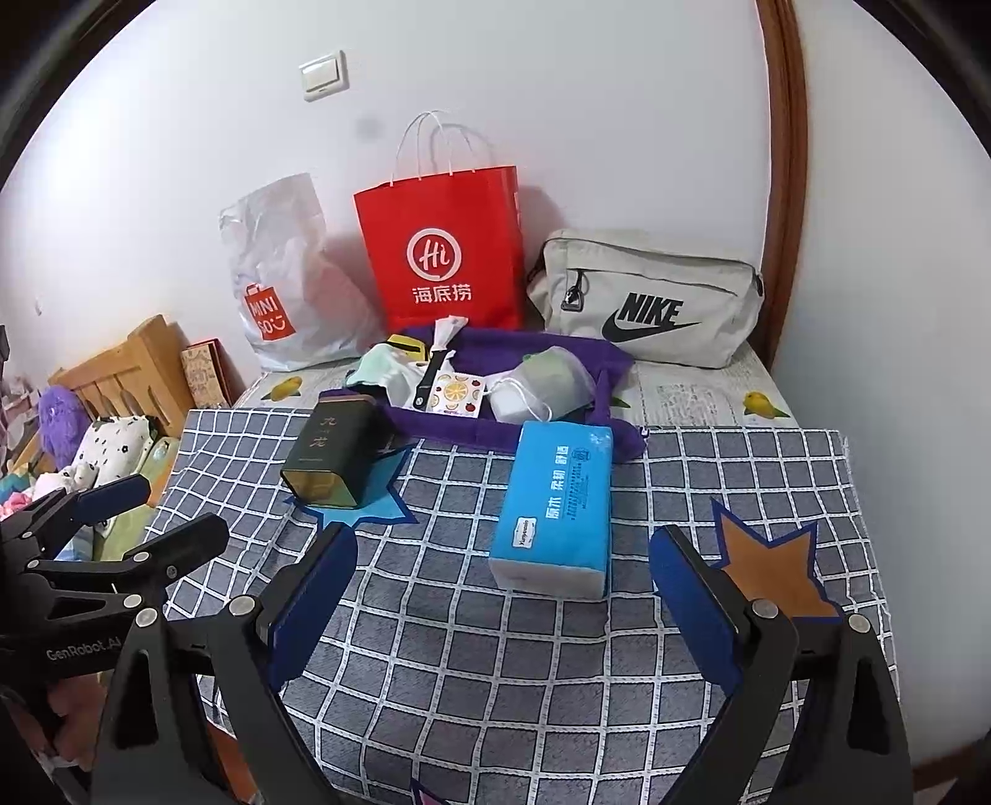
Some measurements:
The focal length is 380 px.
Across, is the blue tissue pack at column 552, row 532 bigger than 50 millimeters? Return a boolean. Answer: true
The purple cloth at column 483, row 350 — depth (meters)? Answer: about 0.580 meters
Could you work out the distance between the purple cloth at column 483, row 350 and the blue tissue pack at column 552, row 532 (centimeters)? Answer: about 36.5 centimeters
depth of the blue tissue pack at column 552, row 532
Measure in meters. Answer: about 0.276 meters
